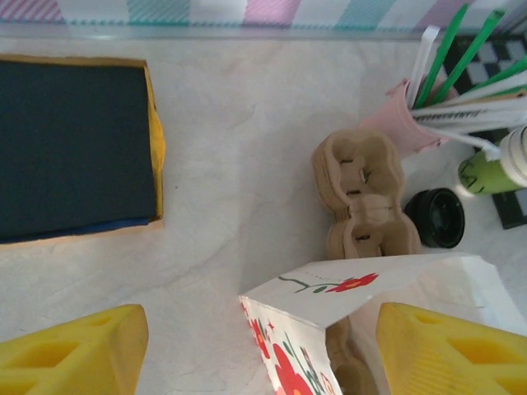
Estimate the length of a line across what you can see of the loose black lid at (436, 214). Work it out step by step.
Physical size: about 9.3 cm
Edges: (423, 191), (455, 246)
Apparent size = sqrt((455 - 423)^2 + (246 - 191)^2) = 64 px
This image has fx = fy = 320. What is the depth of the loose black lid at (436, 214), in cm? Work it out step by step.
Distance = focal length * physical size / apparent size = 320 * 9.3 / 64 = 46.5 cm
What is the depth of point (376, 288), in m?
0.193
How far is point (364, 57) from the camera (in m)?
0.567
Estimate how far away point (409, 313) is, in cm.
8.0
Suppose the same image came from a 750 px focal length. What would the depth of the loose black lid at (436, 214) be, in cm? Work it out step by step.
Distance = focal length * physical size / apparent size = 750 * 9.3 / 64 = 109.0 cm
